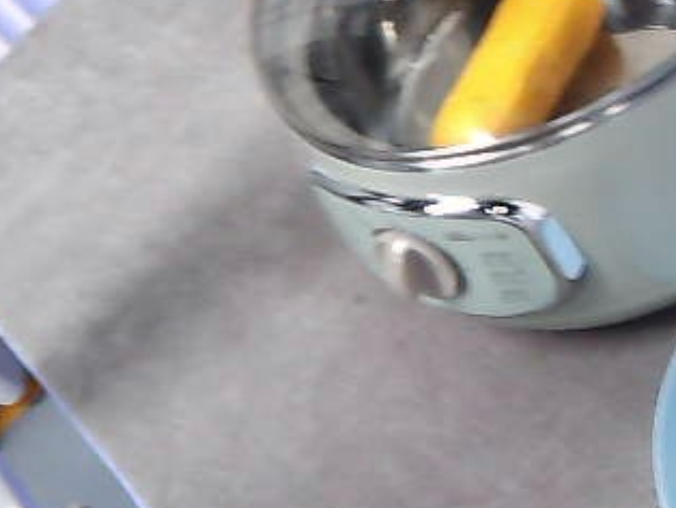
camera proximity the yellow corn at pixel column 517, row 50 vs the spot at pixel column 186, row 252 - the yellow corn at pixel column 517, row 50
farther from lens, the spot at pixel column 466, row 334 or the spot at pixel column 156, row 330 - the spot at pixel column 156, row 330
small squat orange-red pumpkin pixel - small squat orange-red pumpkin not found
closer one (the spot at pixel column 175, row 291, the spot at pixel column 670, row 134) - the spot at pixel column 670, row 134
